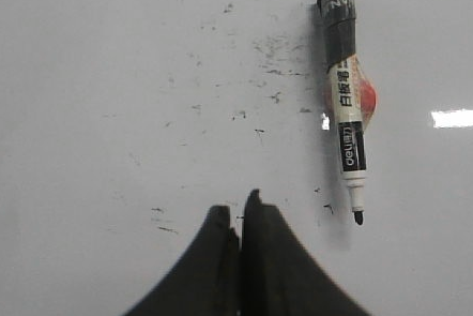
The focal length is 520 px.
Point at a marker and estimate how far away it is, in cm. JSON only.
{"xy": [334, 1], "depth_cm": 30.2}
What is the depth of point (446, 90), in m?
0.319
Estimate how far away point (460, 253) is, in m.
0.313
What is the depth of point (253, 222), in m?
0.114
